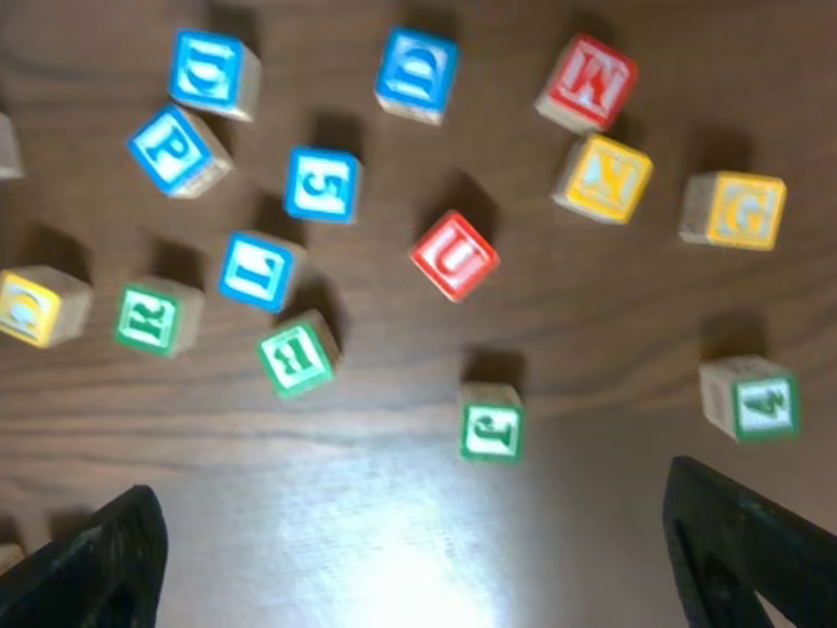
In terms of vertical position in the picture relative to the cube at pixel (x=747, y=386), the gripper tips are further down.
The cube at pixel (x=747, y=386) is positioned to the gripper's right.
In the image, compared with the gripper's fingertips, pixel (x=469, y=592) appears lower.
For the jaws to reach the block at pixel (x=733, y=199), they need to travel 0.150 m to the right, 0.012 m up and 0.179 m forward.
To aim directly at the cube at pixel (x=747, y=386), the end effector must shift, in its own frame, down.
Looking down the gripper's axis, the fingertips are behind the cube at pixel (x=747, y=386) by 0.156 m.
